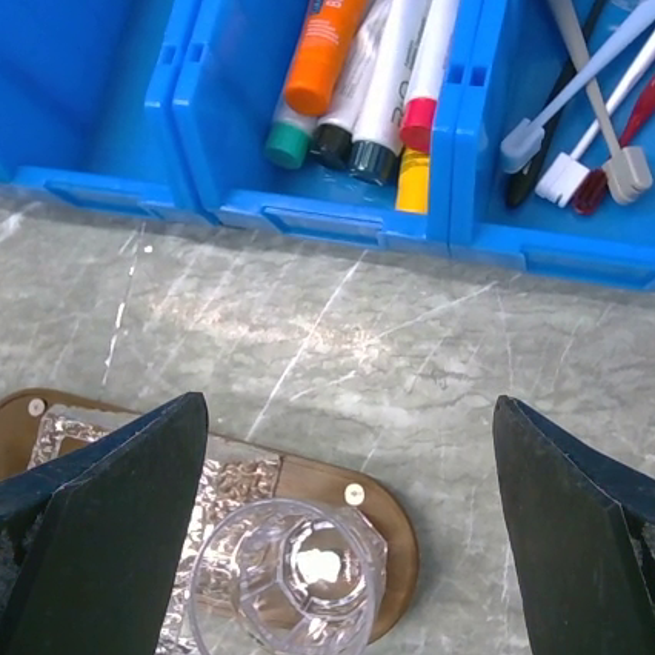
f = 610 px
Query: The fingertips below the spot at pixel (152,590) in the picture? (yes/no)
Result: No
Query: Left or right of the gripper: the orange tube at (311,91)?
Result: Left
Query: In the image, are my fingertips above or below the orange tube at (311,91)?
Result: Below
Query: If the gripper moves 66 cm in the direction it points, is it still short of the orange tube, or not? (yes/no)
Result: No
